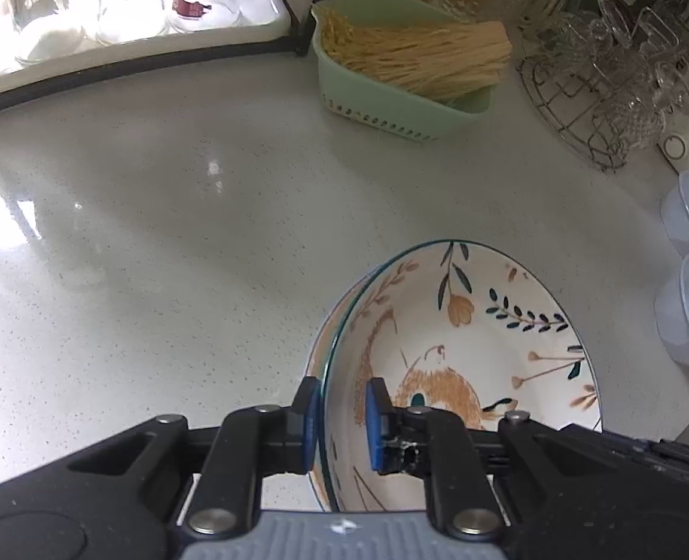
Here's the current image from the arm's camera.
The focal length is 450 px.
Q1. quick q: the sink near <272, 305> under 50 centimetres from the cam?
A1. Not in frame

Q2. How far off is the deep floral plate near <466, 340> from whoever took this picture (cm)? Digits only.
A2. 22.0

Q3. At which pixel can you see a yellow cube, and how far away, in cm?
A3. Not in the image

